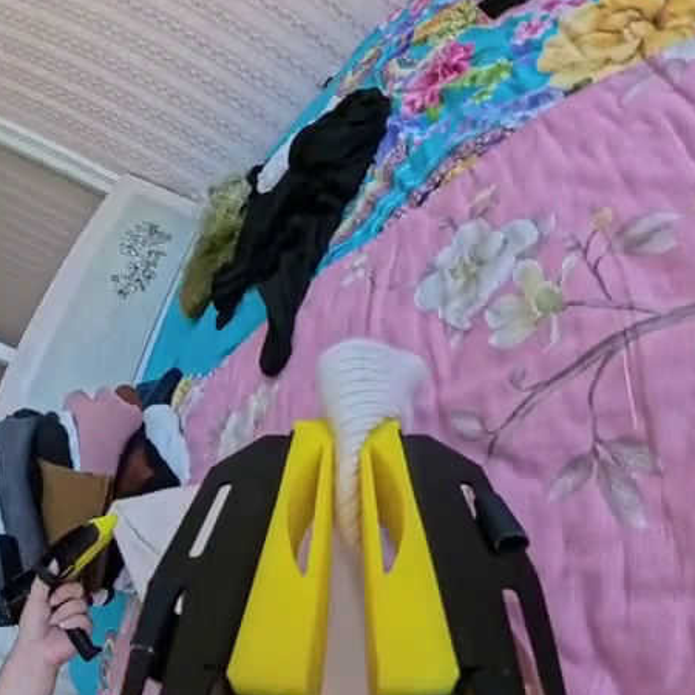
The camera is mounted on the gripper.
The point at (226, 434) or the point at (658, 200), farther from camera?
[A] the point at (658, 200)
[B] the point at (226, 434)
B
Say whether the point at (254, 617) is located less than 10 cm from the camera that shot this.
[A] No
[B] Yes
B
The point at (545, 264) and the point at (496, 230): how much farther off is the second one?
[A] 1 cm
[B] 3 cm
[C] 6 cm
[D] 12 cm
C
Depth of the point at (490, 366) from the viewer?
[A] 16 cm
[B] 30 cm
B
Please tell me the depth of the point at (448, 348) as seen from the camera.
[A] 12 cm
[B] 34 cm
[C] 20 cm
B
